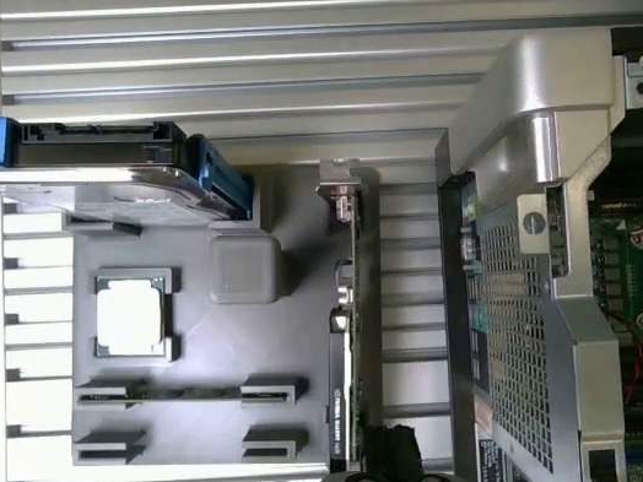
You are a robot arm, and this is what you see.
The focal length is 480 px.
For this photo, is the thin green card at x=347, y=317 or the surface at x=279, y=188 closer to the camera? The thin green card at x=347, y=317 is nearer the lens.
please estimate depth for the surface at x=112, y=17 37.5cm from the camera.
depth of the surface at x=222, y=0 About 37.0cm from the camera.
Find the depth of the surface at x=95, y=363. The depth is 33.7cm.
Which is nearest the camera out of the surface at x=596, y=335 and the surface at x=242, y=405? The surface at x=596, y=335, it seems.
